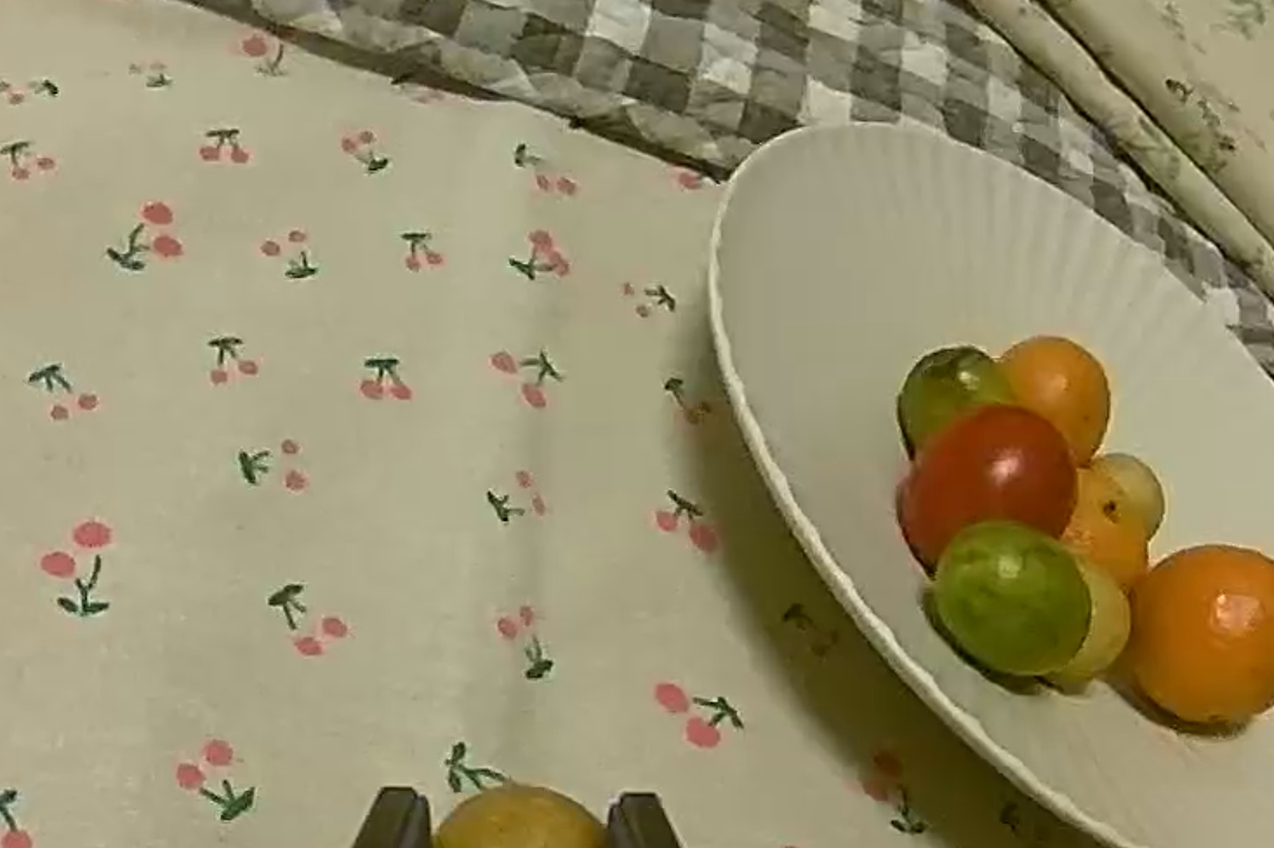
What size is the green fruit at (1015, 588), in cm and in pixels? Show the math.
Actual span ≈ 2.7 cm
Edges: (989, 669), (1035, 530)
Apparent span = √((1035 - 989)² + (669 - 530)²) = 146 px
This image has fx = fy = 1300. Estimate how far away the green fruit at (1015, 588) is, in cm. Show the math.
Distance from the camera = focal length · actual span / apparent span = 1300 · 2.7 / 146 = 24.0 cm
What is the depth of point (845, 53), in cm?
33.9
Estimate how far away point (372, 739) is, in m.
0.201
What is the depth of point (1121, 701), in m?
0.263
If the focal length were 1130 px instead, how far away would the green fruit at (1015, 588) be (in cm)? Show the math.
Distance from the camera = focal length · actual span / apparent span = 1130 · 2.7 / 146 = 20.9 cm
